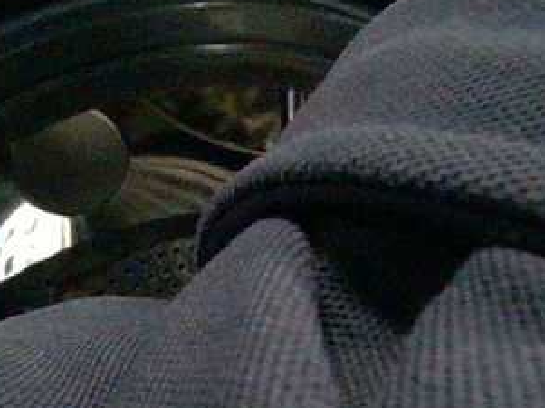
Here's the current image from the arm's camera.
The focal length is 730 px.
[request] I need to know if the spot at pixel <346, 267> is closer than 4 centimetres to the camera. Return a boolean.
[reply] False
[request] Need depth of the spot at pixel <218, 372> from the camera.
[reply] About 5.9 centimetres
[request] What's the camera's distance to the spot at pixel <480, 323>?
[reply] About 5.8 centimetres
